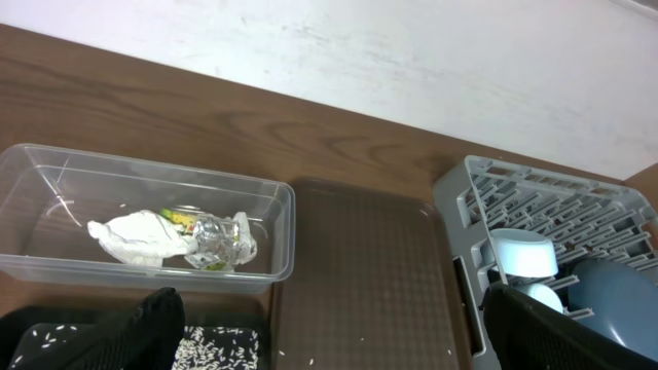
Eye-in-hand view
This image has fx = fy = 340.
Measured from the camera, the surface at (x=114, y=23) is 55.2 centimetres away.
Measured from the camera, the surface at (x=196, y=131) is 56.2 centimetres away.
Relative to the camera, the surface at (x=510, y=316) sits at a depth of 8.3 centimetres.
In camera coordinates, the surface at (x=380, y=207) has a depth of 59.9 centimetres.
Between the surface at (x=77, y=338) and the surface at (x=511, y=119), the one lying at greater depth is the surface at (x=511, y=119).
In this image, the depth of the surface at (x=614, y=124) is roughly 75.5 centimetres.
